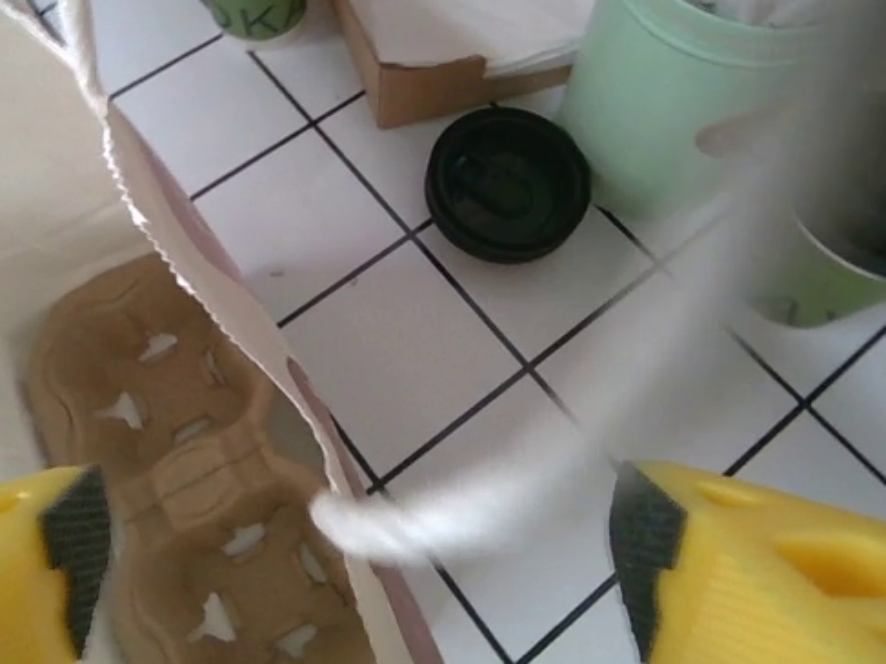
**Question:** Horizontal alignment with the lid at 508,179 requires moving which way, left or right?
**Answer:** Right

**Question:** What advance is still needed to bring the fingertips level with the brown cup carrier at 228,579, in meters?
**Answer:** 0.159 meters

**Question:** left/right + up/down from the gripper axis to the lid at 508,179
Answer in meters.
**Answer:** Right by 0.092 meters, then down by 0.081 meters

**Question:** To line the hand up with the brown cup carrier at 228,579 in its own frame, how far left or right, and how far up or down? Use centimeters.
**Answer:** Left by 5.6 centimeters, then down by 21.7 centimeters

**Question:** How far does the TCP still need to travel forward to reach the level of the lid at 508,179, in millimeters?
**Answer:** 318 millimeters

